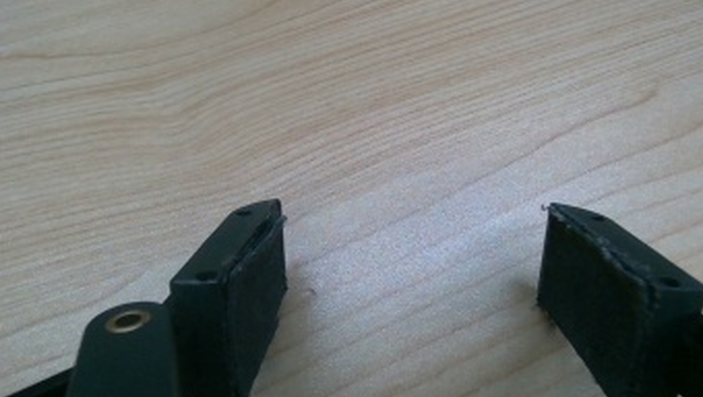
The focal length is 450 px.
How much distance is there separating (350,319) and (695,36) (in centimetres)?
15.2

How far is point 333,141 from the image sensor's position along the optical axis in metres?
0.13

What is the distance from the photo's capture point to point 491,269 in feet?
0.35

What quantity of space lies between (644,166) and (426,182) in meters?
0.06

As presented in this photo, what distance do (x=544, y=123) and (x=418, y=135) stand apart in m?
0.04

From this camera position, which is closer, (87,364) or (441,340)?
(87,364)

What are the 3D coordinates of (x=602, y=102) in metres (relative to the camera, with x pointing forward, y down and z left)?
(0.135, -0.030, -0.077)

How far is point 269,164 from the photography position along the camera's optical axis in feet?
0.42

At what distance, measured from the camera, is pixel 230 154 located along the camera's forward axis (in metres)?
0.13

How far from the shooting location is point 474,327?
0.331 ft

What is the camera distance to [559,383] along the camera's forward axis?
9.4cm

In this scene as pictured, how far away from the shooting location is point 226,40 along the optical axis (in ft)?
0.50

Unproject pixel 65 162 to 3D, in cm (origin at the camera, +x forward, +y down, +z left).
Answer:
(12.9, -1.0, 8.0)

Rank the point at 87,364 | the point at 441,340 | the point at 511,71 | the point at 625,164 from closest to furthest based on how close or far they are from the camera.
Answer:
the point at 87,364
the point at 441,340
the point at 625,164
the point at 511,71

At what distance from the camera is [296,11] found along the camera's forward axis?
16.1 centimetres

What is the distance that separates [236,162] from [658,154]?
120 millimetres

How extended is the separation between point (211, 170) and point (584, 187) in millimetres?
102

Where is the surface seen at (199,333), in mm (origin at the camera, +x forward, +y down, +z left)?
(64, 19, 22)

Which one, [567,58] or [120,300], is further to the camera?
[567,58]

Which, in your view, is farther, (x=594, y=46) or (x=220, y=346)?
(x=594, y=46)

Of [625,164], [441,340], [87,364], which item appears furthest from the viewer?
[625,164]

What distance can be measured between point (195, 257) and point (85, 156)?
0.266 ft

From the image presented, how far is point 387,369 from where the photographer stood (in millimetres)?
97
